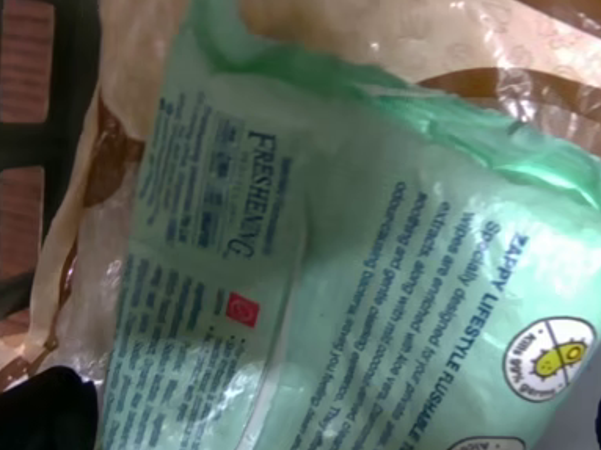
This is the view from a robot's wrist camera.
Operator: how much do i slide the jaws over and up or down so they're lined up on the green pouch seen at column 389, row 254
A rough figure will do.
Robot: Right 9 mm, up 38 mm.
Operator: Guess how far the green pouch seen at column 389, row 254 is from the lens. A rough figure will do.
Robot: 67 mm.
